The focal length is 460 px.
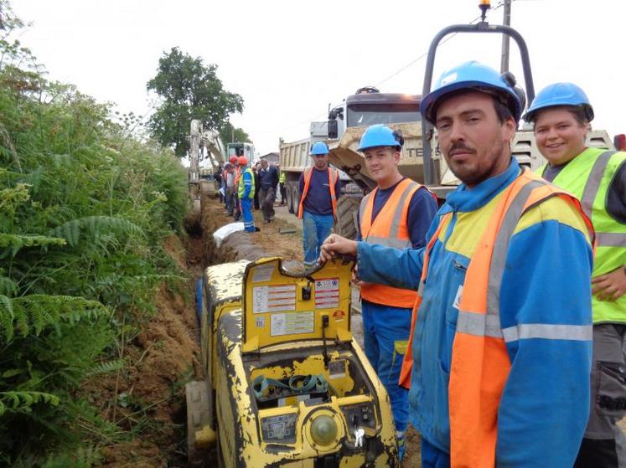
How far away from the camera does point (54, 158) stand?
2.63 m

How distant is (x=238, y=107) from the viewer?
169 ft

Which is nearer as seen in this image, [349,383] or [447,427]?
[447,427]

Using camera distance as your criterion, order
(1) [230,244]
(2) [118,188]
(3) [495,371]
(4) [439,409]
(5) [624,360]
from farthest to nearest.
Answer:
(1) [230,244] → (2) [118,188] → (5) [624,360] → (4) [439,409] → (3) [495,371]

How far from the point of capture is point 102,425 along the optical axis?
2.98 m

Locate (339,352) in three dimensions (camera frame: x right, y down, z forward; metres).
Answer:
(0.16, 0.69, 2.71)

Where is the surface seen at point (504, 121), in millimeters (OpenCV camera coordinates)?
(603, -353, 1460)

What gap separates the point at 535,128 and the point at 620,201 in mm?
575

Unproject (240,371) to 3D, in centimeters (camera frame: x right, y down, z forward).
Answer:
(-38, 72, 242)

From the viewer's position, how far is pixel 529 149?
199 inches

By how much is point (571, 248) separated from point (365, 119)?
354 inches

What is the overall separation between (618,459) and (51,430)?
8.88ft

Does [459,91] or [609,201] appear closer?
[459,91]

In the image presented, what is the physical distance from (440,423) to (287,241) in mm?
9902

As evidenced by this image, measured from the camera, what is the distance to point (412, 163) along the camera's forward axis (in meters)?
6.80

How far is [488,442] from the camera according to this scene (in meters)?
1.27

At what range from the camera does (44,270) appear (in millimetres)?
2396

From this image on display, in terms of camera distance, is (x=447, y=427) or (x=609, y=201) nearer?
(x=447, y=427)

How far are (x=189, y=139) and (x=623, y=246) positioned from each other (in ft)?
52.5

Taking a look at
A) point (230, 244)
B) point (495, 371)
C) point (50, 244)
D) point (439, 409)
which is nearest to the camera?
point (495, 371)

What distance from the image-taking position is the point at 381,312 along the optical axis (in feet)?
9.71

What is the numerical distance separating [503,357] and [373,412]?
122cm

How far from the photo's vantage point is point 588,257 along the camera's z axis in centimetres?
125
